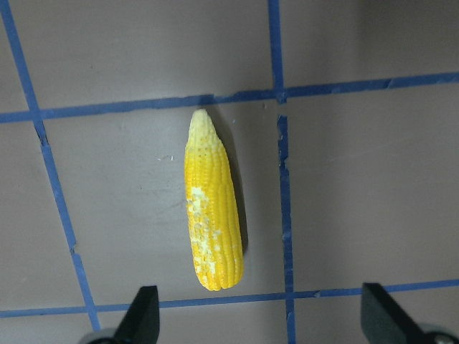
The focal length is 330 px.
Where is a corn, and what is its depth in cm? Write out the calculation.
Position in the image: (216, 241)
Edges: (199, 109), (221, 288)
Apparent size = sqrt((221 - 199)^2 + (288 - 109)^2) = 180 px
Physical size: about 17.8 cm
Depth = focal length * physical size / apparent size = 330 * 17.8 / 180 = 32.6 cm
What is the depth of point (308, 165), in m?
0.34
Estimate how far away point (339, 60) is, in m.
0.30
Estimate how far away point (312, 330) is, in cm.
41.4
